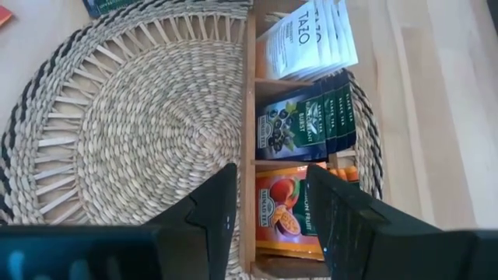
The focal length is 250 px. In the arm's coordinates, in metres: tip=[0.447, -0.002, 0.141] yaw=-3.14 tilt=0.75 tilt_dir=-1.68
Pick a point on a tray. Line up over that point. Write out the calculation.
Tray: at (249, 117)
Spot straight below the gripper: (250, 209)
Error right in the image ≈ -0.002 m
Error up in the image ≈ 0.075 m
Image right, in the arm's axes = (cos(yaw), sin(yaw)) = (cos(-3.14), sin(-3.14)) = (-1.000, -0.002)
Image up, in the arm's axes = (-sin(yaw), cos(yaw)) = (0.002, -1.000)
Move = error right × image right + error up × image up = -0.002 × (-1.000, -0.002) + 0.075 × (0.002, -1.000) = (0.002, -0.075) m
Goal = tip + move = (0.447, -0.002) + (0.002, -0.075) = (0.449, -0.077) m
Distance to move = √(0.002² + (-0.075)²) = 0.075 m
Already lined up (within 0.02 m)? 0.075 ≥ 0.02, so no
